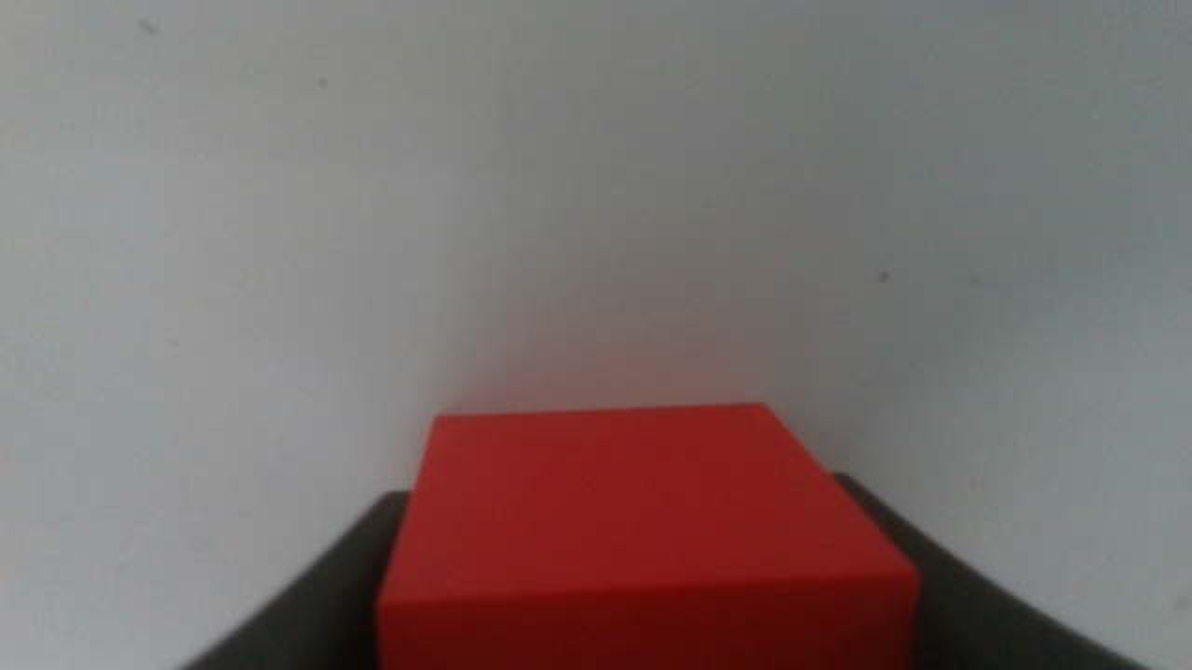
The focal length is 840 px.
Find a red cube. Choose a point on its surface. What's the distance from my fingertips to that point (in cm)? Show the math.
Where the fingertips would meet: pixel (631, 541), depth ≈ 11.9 cm
Red cube: pixel (630, 538), depth ≈ 9.5 cm
Ahead = object depth - fingertip depth = 9.5 - 11.9 = -2.4 cm
Right of the fingertips ≈ -0.1 cm
Down from the fingertips ≈ -0.6 cm
Distance = sqrt(ahead^2 + right^2 + down^2) = sqrt((-2.4)^2 + (-0.1)^2 + (-0.6)^2) = 2.5 cm
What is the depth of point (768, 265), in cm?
12.3
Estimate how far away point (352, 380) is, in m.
0.121
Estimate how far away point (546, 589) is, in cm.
8.6
